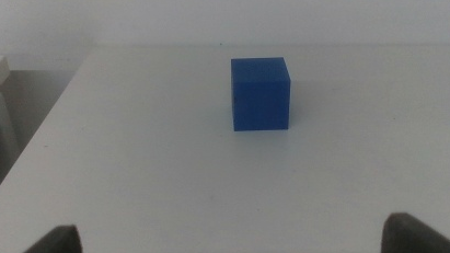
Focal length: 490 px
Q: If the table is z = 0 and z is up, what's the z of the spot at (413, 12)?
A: 4.3 cm
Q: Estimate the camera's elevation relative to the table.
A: 24.0 cm
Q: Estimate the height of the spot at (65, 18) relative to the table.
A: 3.9 cm
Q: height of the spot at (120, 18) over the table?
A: 3.9 cm
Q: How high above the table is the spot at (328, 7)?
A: 5.1 cm
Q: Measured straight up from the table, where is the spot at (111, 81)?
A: 0.0 cm
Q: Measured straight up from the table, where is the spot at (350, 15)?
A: 4.0 cm
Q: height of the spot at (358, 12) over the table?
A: 4.3 cm
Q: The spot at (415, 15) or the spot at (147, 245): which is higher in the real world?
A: the spot at (415, 15)
